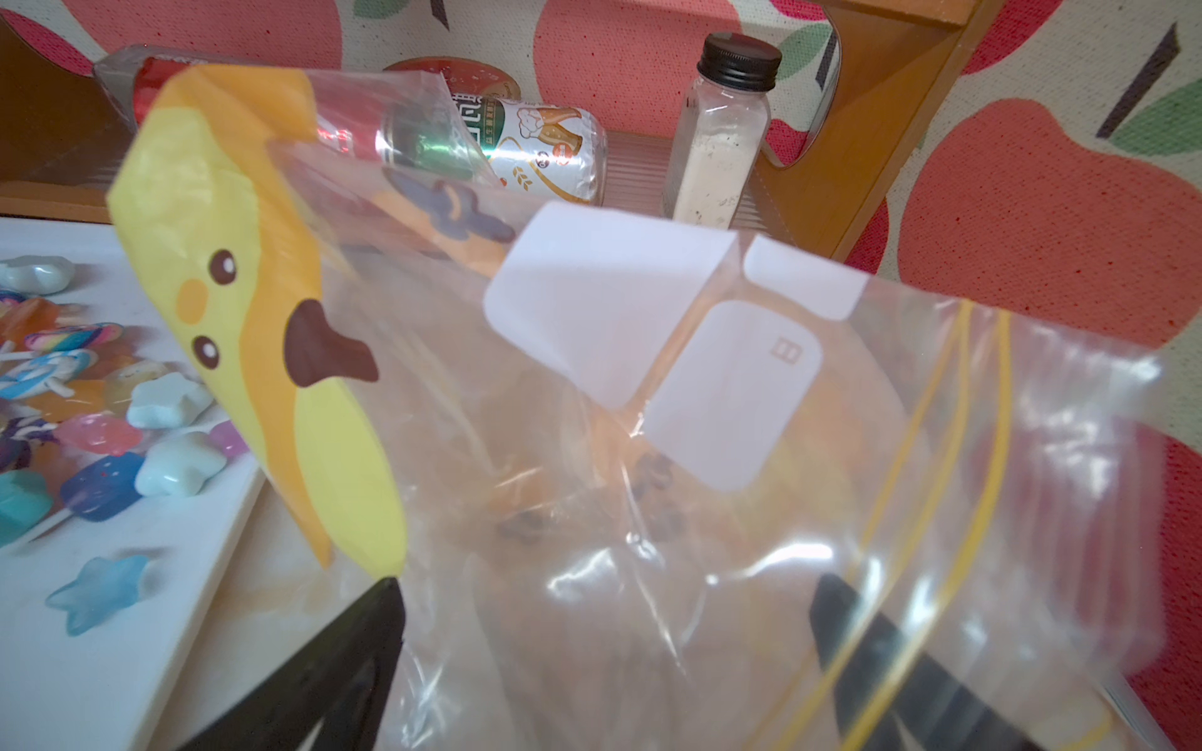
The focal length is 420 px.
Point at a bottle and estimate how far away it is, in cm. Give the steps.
Pixel: (724, 116)
Opposite edges: (680, 119), (760, 141)
Size in the image = sqrt((760 - 680)^2 + (141 - 119)^2) = 83 px
Actual size: about 4.8 cm
Depth = focal length * actual size / size in the image = 420 * 4.8 / 83 = 24.3 cm
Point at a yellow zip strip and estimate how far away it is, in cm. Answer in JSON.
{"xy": [866, 723], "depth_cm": 8.0}
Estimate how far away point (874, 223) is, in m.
0.389
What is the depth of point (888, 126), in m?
0.238
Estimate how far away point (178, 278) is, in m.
0.111
